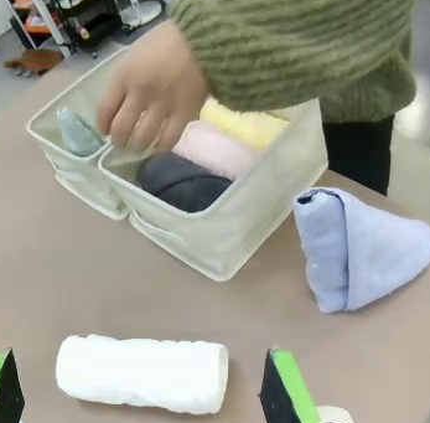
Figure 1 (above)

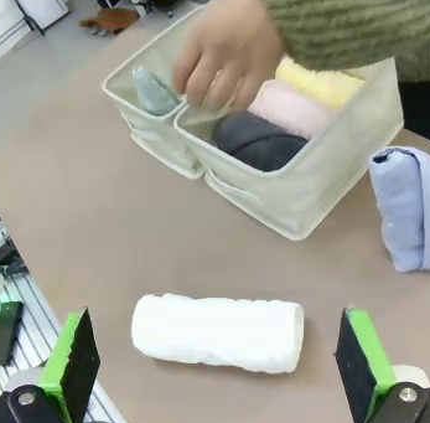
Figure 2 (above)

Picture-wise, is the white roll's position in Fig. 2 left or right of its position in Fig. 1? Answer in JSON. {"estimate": "right"}
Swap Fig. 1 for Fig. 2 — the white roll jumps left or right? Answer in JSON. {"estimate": "right"}
